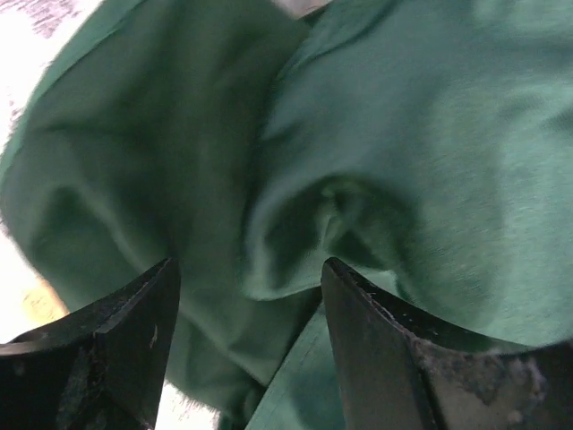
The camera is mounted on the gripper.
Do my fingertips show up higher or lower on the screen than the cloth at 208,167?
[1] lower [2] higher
[1] lower
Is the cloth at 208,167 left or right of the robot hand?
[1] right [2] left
[2] left
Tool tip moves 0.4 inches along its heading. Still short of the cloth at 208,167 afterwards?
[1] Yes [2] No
[1] Yes
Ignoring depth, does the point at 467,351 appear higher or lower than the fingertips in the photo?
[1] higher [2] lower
[2] lower
